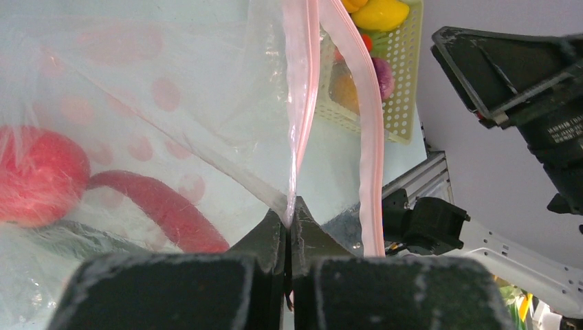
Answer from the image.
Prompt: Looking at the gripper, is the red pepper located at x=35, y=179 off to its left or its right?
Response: Left.

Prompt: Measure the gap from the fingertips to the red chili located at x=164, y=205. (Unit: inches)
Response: 9.2 inches.

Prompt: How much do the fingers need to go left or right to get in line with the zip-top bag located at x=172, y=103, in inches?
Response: Left 5.4 inches.

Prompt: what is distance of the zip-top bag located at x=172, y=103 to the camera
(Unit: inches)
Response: 13.4 inches.

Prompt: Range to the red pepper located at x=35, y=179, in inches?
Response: 10.2 inches.

